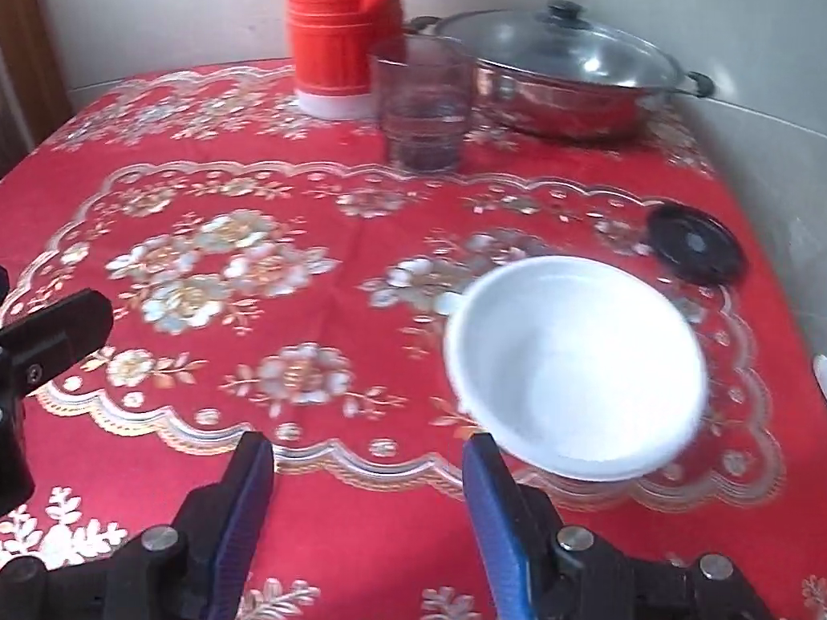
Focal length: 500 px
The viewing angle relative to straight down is 42°.
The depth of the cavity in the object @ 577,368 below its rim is 4.4 cm.
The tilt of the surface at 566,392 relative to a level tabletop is 4°.
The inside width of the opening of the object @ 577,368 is 12.0 cm.
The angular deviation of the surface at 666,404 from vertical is 26°.
